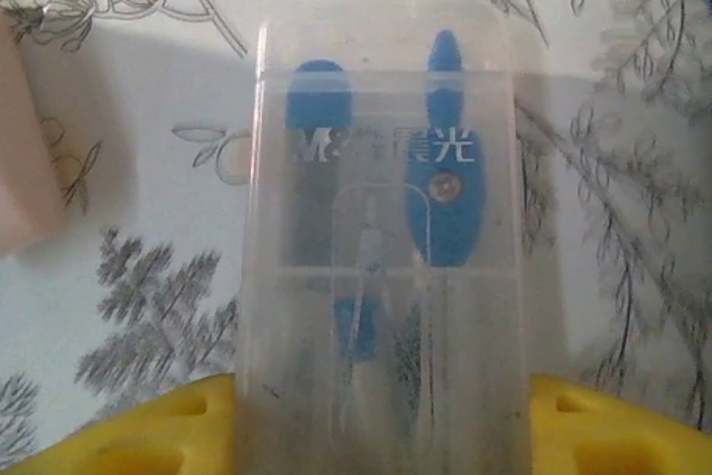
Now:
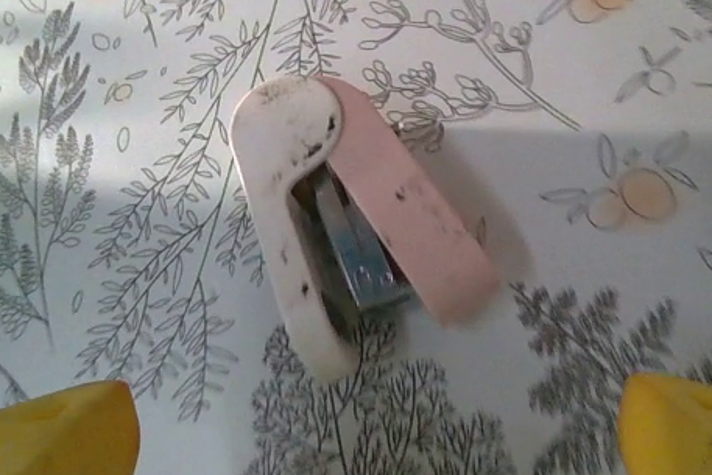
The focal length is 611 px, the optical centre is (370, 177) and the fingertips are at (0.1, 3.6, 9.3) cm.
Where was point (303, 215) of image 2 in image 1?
out of view
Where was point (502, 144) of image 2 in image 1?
[153, 56]
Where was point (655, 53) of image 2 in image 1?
out of view
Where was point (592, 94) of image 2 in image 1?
[275, 15]
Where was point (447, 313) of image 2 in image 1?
out of view
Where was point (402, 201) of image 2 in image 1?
out of view
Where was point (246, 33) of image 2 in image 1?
out of view
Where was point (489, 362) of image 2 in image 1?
[47, 317]
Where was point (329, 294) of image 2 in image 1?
out of view
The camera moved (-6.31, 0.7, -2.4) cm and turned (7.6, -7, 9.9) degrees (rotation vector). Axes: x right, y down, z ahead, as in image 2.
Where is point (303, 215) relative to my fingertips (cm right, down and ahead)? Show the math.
In image 1: out of view, so can't triangulate
Depth by eye ≈ 13.0 cm
Right of the camera = (x − centre x) × depth ÷ focal length = (303 − 370) × 13.0 ÷ 611 = -1.4 cm
Down from the camera = (y − centre y) × depth ÷ focal length = (215 − 177) × 13.0 ÷ 611 = 0.8 cm
Offset = (right, down, depth) − fingertips = (-1.4, 0.8, 13.0) − (0.1, 3.6, 9.3) = (-1.5, -2.8, 3.7) cm
Between the fingers? no
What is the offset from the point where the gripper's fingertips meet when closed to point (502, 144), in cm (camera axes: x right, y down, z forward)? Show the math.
In image 1: (153, 56)
Lens distortion: small
Corrected for the turn = (153, 56) rotated by (-7.6, 7, -9.9) degrees = (226, 172)
Parallax in x = 226 − 502 = -276 px
Pixels from centre = 226 − 370 = -144 px
Depth = (focal length × move right − pixels from centre × move ahead) ÷ parallax = (611 × (-6.31) − (-144) × (-2.4)) ÷ (-276) = (-3855.41 − 345.6) ÷ (-276) = -4201.01 ÷ (-276) = 15.2 cm
Right of the camera = (x − centre x) × depth ÷ focal length = (502 − 370) × 15.2 ÷ 611 = 3.3 cm
Down from the camera = (y − centre y) × depth ÷ focal length = (144 − 177) × 15.2 ÷ 611 = -0.8 cm
Offset = (right, down, depth) − fingertips = (3.3, -0.8, 15.2) − (0.1, 3.6, 9.3) = (3.2, -4.4, 5.9) cm
Between the fingers? no
